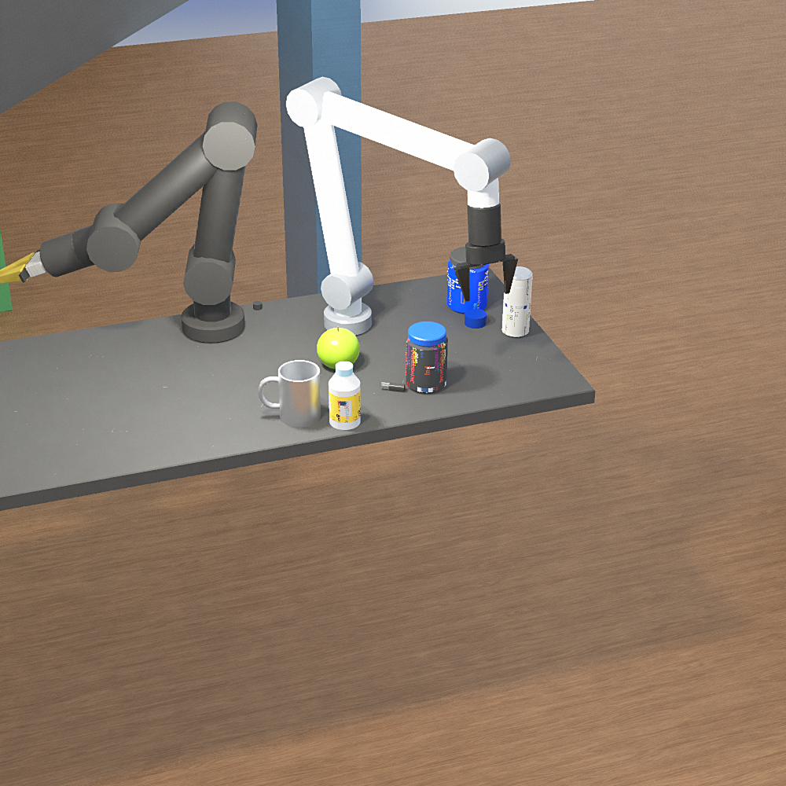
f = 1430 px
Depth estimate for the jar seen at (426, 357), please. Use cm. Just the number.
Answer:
259
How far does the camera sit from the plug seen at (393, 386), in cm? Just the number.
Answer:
263
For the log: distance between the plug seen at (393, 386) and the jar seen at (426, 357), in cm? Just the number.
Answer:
9
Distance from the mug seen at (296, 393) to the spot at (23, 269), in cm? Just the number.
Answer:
61
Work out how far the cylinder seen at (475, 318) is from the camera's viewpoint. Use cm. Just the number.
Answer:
283
